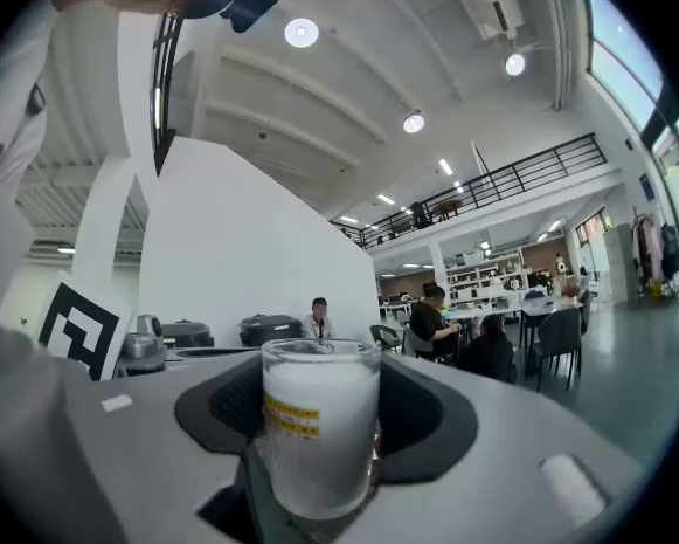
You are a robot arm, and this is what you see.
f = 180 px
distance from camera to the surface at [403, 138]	4.35 m.
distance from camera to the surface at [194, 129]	2.38 m.
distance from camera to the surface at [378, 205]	7.03 m.
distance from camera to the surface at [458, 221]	3.68 m.
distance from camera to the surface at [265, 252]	2.07 m.
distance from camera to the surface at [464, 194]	4.05 m.
